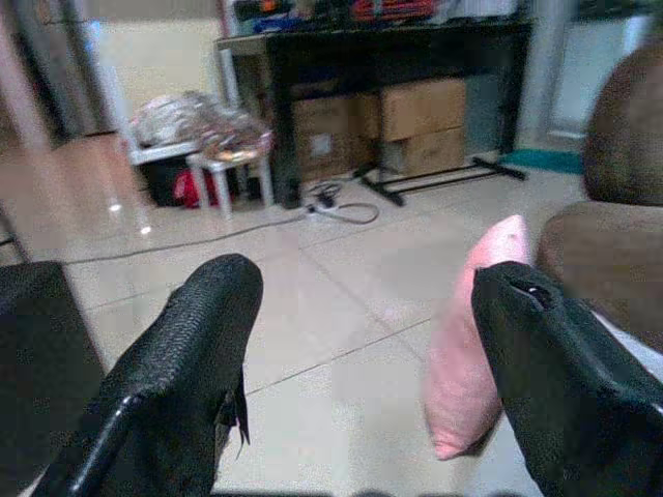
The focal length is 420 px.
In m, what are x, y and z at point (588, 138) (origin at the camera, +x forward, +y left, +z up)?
(0.773, -0.461, 0.200)

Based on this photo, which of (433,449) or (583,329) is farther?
(433,449)

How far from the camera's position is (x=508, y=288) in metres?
0.074

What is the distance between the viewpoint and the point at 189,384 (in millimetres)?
63

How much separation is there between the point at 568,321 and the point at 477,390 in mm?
675

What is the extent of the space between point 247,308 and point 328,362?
36.49 inches

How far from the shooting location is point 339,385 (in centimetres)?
91.5

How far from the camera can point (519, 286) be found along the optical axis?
0.246 ft

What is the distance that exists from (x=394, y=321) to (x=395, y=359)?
140 millimetres

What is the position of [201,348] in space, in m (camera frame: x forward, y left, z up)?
(0.067, 0.021, -0.016)

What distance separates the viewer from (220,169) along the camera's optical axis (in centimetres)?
161.6

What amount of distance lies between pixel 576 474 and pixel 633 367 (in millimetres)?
20

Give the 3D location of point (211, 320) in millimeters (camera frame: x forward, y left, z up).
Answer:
(71, 21, -12)

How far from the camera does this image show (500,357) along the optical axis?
0.084m

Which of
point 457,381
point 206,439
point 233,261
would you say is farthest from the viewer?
point 457,381

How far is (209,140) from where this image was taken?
62.98 inches

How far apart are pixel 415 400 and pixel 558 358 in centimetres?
86.5

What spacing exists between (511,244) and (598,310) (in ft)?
0.647

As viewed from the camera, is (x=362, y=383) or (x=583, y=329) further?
(x=362, y=383)

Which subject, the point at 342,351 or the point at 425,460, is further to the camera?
the point at 342,351

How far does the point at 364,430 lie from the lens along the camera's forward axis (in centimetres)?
81.5

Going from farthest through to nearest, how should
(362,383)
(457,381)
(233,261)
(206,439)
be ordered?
(362,383) → (457,381) → (233,261) → (206,439)

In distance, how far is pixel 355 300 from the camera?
1.184 meters
